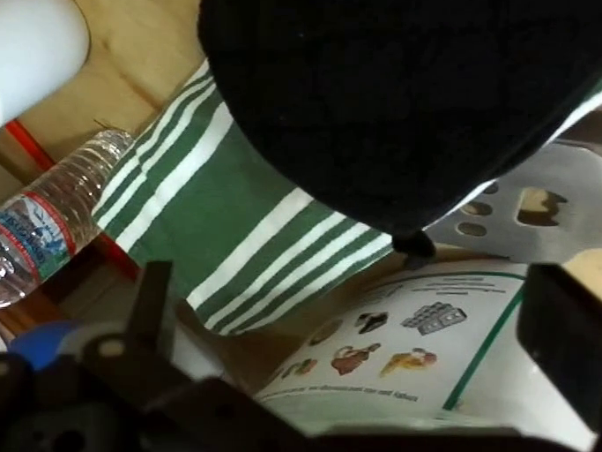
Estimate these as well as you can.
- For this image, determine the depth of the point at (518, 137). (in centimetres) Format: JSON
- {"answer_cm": 25.1}
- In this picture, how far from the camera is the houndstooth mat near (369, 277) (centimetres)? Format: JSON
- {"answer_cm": null}
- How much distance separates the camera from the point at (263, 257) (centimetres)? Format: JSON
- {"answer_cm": 39.9}
